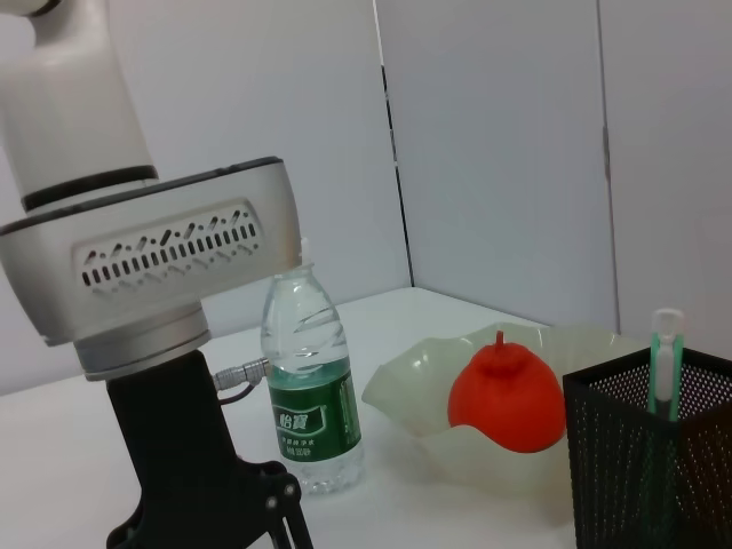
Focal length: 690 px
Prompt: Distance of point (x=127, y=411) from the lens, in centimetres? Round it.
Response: 28 centimetres

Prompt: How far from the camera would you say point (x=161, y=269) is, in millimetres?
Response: 264 millimetres

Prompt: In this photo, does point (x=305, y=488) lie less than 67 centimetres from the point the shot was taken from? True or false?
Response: true

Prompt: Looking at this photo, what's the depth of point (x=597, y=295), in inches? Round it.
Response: 27 inches

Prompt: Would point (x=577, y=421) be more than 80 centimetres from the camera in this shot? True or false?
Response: false

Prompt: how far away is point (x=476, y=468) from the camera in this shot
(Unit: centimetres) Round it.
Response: 45 centimetres

